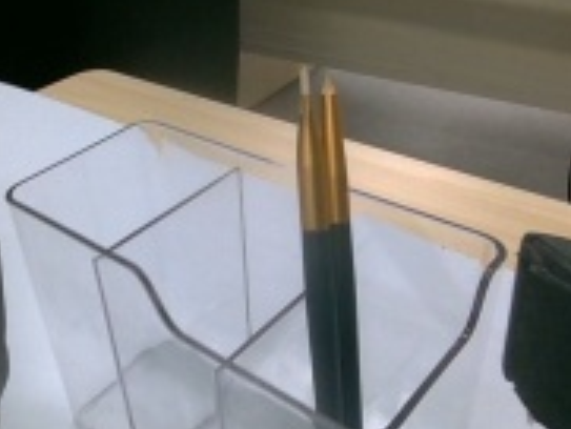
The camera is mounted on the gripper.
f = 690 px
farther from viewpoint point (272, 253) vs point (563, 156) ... point (563, 156)
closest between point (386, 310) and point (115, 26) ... point (386, 310)
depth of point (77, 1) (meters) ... 1.54
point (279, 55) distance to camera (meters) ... 1.73
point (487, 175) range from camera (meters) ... 1.61
